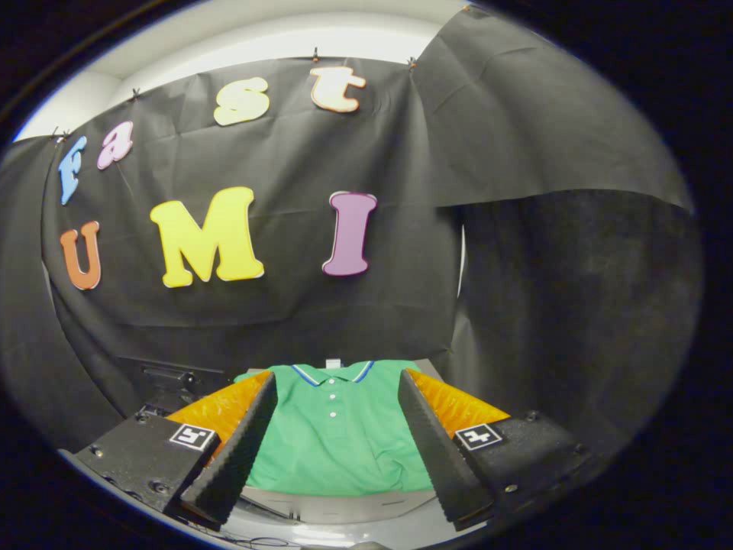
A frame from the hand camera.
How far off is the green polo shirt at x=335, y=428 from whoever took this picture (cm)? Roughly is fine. The green polo shirt at x=335, y=428 sits about 25 centimetres away.
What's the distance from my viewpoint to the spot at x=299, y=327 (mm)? Maybe 771 millimetres.
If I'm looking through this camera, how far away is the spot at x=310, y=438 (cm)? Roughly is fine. 23 centimetres, roughly.
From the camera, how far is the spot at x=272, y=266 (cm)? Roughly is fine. The camera is 69 centimetres from the spot at x=272, y=266.
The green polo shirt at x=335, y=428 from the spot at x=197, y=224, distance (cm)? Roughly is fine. It comes to 70 centimetres.
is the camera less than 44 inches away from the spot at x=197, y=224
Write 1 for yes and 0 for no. 1
